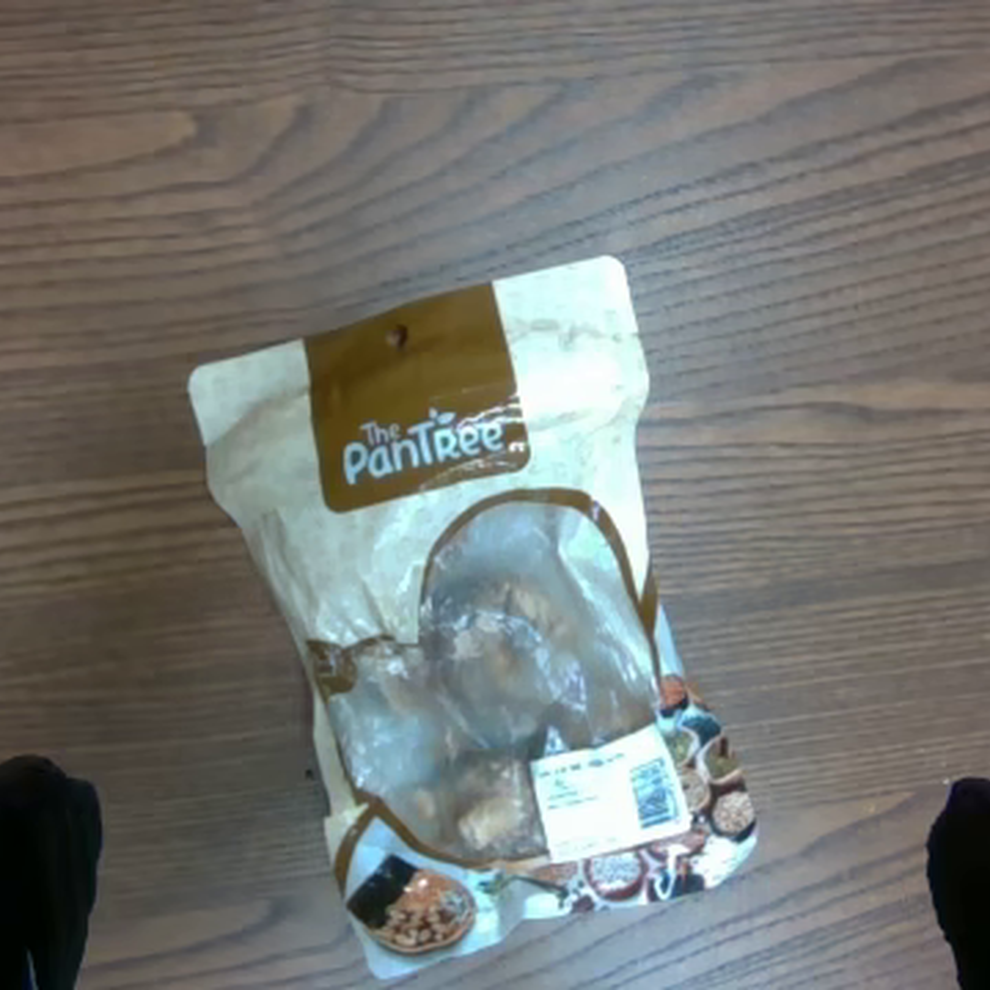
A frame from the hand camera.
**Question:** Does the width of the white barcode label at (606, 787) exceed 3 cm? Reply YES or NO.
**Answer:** YES

